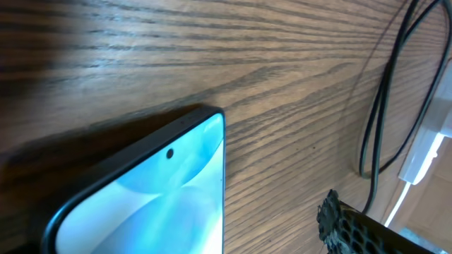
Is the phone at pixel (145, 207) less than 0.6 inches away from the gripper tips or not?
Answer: nope
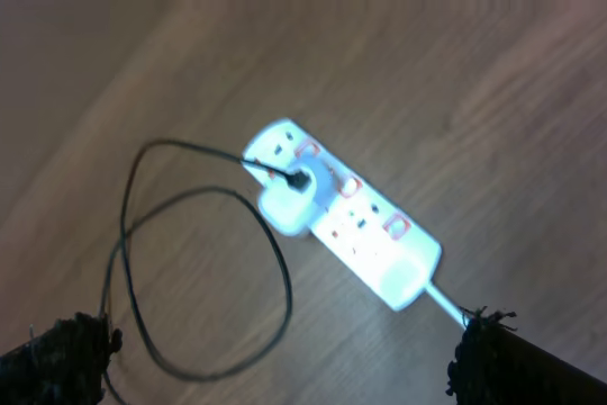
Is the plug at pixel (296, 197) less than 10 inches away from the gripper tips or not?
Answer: yep
